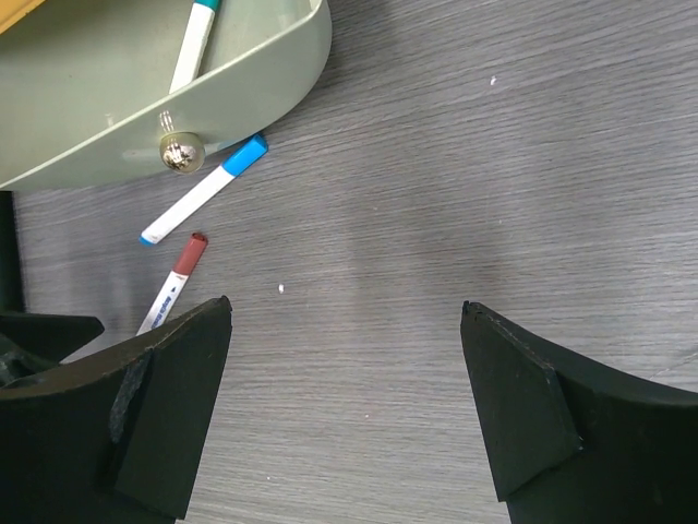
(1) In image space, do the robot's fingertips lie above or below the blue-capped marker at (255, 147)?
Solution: below
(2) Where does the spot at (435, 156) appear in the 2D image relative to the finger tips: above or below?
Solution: above
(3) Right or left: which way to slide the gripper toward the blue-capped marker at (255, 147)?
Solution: left
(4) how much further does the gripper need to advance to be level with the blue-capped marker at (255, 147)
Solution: 6 inches
